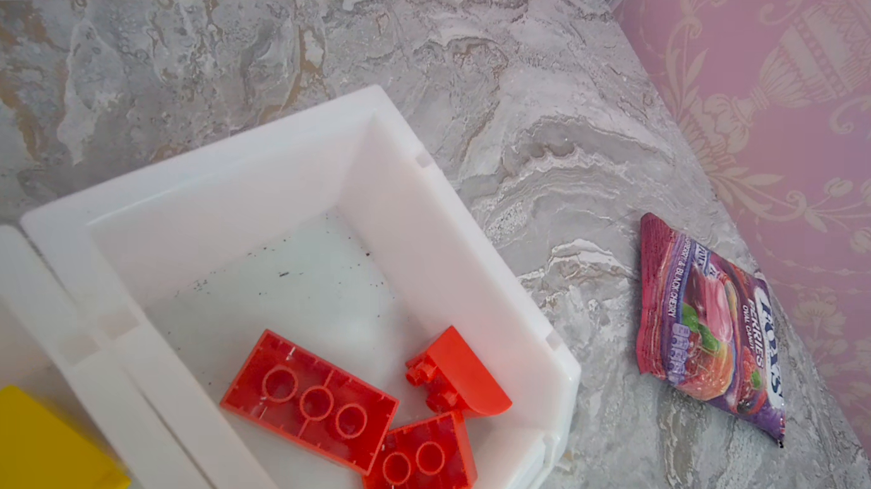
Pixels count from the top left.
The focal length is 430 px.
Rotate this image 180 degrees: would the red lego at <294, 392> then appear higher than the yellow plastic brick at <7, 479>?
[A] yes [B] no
[B]
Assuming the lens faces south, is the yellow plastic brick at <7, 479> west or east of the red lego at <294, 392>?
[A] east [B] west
[A]
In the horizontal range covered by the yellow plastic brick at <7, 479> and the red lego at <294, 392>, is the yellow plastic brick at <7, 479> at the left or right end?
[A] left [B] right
[A]
